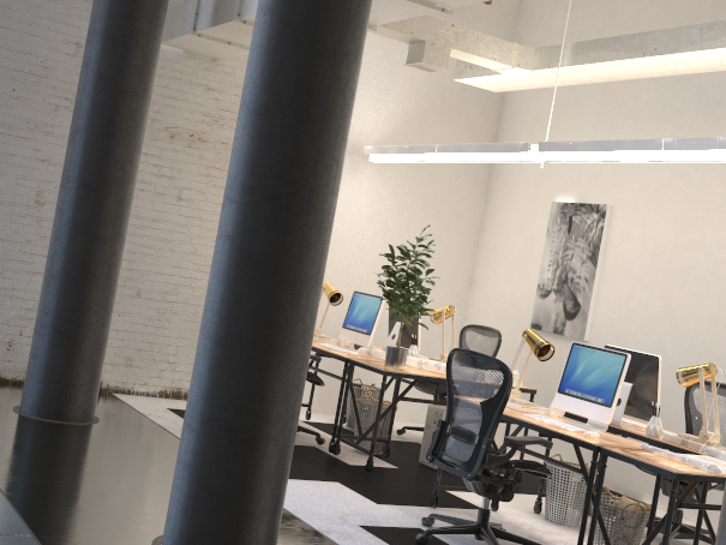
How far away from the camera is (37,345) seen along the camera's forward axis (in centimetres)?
744

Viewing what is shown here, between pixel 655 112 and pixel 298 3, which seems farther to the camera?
pixel 655 112

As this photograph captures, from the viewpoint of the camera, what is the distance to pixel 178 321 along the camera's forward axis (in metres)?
9.27

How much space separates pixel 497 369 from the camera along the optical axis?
5725 mm

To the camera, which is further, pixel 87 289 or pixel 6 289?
pixel 6 289

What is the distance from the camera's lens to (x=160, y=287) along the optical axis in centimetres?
916

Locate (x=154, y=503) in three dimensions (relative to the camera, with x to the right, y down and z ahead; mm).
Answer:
(-1113, 1229, 5664)

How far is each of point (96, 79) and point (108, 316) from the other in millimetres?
1680

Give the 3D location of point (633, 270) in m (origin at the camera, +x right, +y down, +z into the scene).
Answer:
(2.24, -0.02, 8.90)

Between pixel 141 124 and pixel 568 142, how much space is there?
301 centimetres

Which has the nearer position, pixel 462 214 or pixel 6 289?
pixel 6 289

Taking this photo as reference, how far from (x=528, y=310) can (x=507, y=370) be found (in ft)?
14.3

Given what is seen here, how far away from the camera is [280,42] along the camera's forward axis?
15.5 feet

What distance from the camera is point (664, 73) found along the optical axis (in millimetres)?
7348

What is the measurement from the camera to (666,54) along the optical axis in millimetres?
6811

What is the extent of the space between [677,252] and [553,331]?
1480mm

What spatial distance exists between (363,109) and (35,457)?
197 inches

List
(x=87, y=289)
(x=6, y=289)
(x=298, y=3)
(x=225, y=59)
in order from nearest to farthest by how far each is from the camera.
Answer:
(x=298, y=3) → (x=87, y=289) → (x=6, y=289) → (x=225, y=59)

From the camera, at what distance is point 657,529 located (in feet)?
18.0

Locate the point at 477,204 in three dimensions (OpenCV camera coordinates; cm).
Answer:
(115, -68, 1075)

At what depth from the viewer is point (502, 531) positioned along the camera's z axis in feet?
19.7

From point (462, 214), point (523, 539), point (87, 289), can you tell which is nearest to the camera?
point (523, 539)

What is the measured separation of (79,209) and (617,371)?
3.78m
